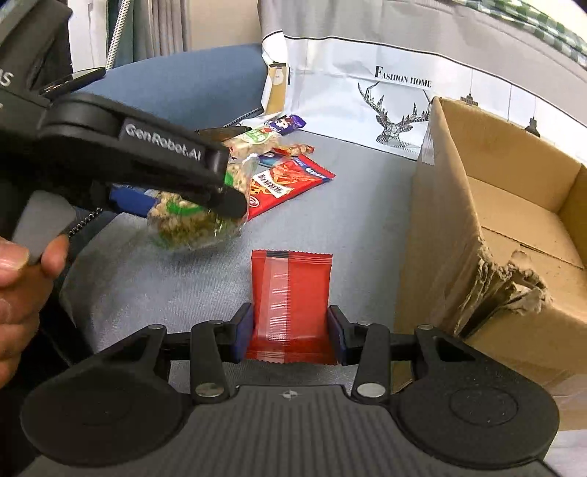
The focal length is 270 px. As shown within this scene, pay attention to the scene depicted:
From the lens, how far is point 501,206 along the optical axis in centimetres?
29.2

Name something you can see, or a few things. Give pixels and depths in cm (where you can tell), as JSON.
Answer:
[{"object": "open cardboard box", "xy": [459, 228]}, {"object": "grey sofa seat", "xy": [360, 206], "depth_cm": 31.8}, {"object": "flat red sachet", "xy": [292, 290], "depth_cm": 13.7}]

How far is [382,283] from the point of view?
23.6cm

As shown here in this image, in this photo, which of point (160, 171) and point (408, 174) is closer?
point (160, 171)

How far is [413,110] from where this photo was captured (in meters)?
0.487

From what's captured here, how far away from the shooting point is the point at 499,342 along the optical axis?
7.5 centimetres

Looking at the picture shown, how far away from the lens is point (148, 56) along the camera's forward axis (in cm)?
59.8

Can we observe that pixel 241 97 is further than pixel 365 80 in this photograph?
No

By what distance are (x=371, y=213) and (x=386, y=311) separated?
0.439 feet

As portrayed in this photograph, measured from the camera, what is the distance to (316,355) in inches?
4.90

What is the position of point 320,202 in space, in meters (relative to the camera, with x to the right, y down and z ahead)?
(0.034, -0.051, 0.318)

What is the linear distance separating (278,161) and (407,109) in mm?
336

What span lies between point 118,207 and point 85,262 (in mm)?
91

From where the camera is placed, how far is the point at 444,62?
0.417 m

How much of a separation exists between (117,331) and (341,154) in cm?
38.7

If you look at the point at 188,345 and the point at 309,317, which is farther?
the point at 309,317

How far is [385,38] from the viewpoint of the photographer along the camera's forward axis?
0.444 metres

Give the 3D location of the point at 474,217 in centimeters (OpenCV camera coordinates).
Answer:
(7.3, -1.1, 9.1)
